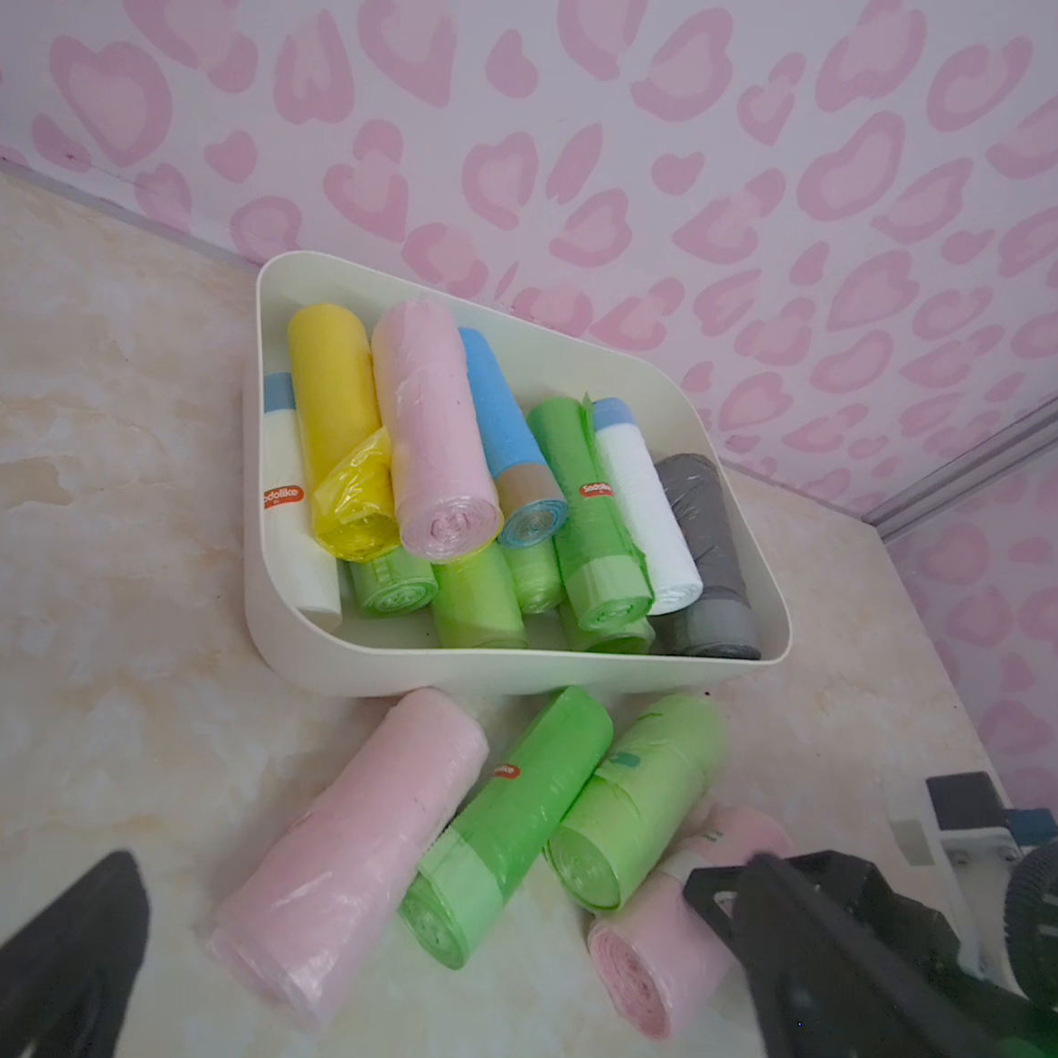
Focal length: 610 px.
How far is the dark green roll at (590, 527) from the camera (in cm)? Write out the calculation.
Real size ≈ 14.7 cm
Endpoints: (554, 399), (618, 626)
Size in pixels = √((618 - 554)² + (626 - 399)²) = 236 px
Distance = focal length × real size / size in pixels = 610 × 14.7 / 236 = 38.0 cm
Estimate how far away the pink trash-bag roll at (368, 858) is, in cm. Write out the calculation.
Real size ≈ 5.1 cm
Endpoints: (306, 811), (407, 888)
Size in pixels = √((407 - 306)² + (888 - 811)²) = 127 px
Distance = focal length × real size / size in pixels = 610 × 5.1 / 127 = 24.5 cm
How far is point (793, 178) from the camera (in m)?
0.458
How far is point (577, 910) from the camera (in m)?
0.324
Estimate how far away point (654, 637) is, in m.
0.424
